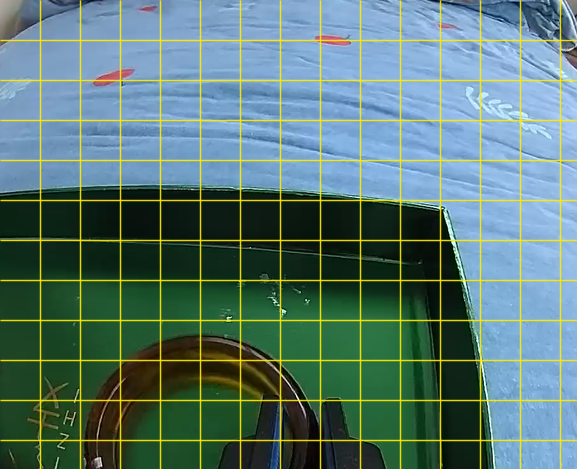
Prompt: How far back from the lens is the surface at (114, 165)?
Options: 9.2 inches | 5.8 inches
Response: 9.2 inches

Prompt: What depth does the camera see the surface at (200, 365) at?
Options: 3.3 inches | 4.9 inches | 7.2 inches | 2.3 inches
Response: 4.9 inches

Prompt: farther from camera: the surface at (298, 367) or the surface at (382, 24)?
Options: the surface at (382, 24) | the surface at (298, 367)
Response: the surface at (382, 24)

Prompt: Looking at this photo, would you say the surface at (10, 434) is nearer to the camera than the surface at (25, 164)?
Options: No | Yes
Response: Yes

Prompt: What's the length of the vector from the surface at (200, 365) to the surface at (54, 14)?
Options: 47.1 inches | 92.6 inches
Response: 47.1 inches

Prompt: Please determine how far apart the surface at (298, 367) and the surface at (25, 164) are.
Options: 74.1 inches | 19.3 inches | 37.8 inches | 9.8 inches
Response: 9.8 inches

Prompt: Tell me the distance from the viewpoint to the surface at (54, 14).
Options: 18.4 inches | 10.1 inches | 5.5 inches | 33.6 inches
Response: 33.6 inches

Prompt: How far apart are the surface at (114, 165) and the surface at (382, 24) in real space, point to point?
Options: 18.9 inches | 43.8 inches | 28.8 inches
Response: 18.9 inches

